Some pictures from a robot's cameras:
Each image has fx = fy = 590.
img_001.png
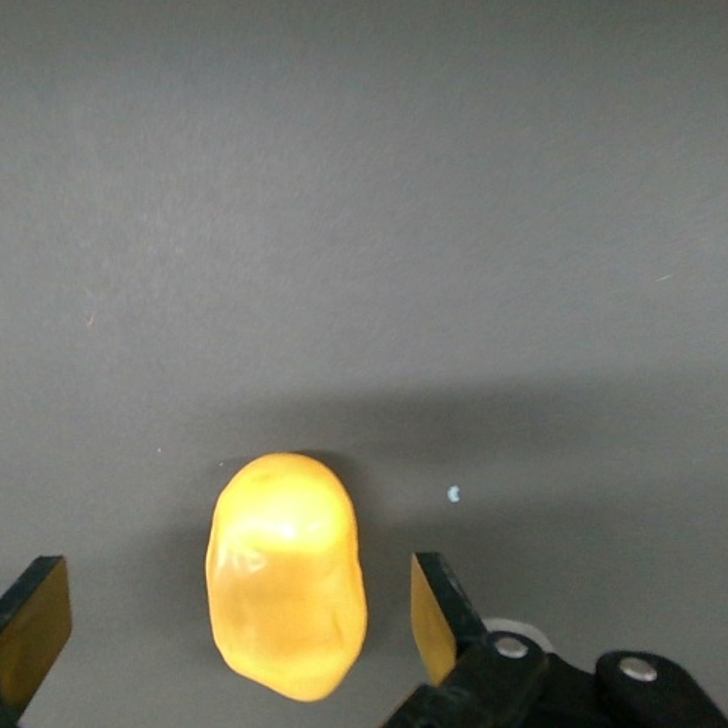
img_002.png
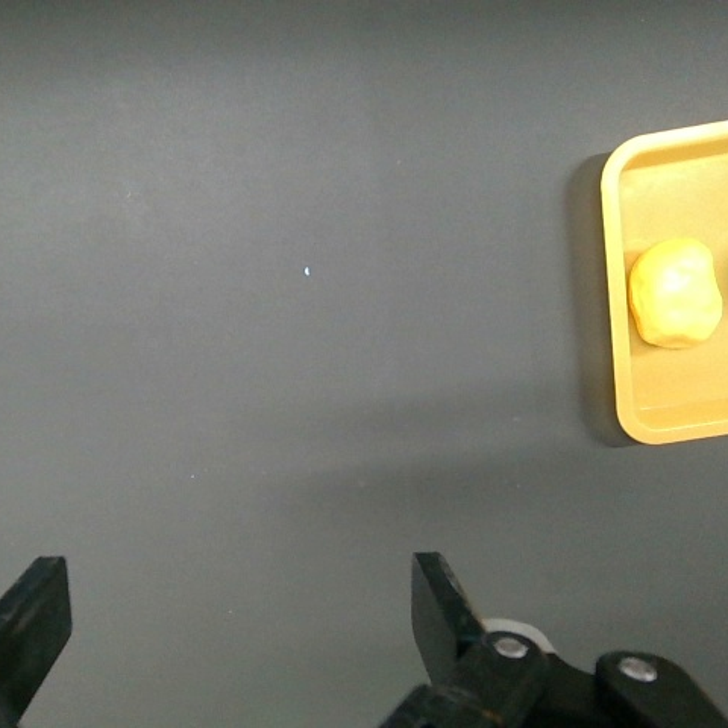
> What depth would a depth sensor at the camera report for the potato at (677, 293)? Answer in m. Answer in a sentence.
The camera depth at the potato at (677, 293) is 0.466m.
